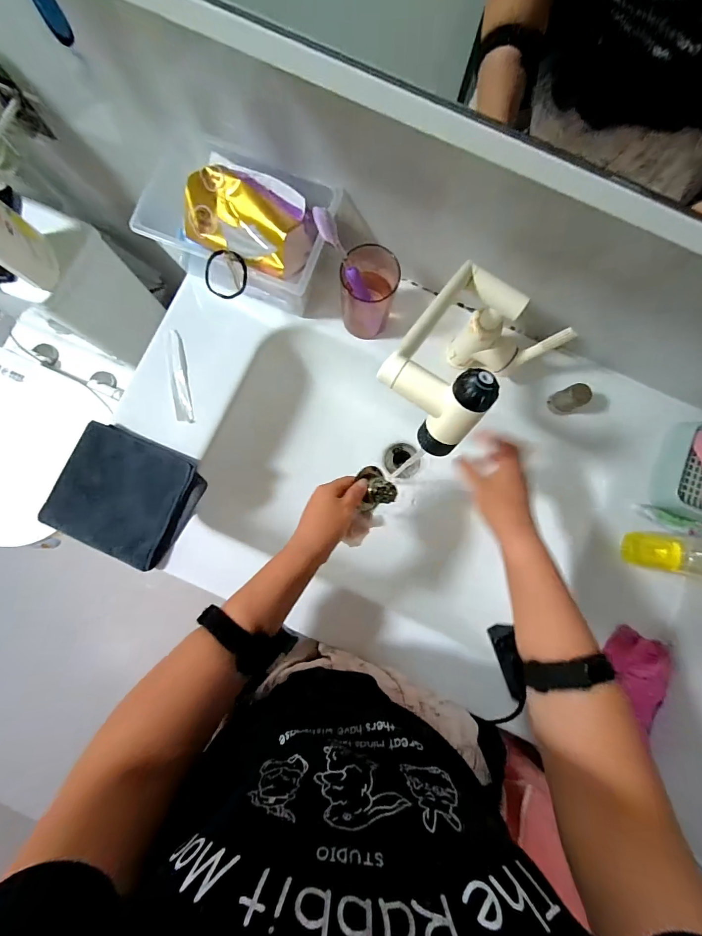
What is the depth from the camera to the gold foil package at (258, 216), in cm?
41.2
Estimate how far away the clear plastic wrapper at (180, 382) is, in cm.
51.4
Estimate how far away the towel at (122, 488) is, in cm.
48.3
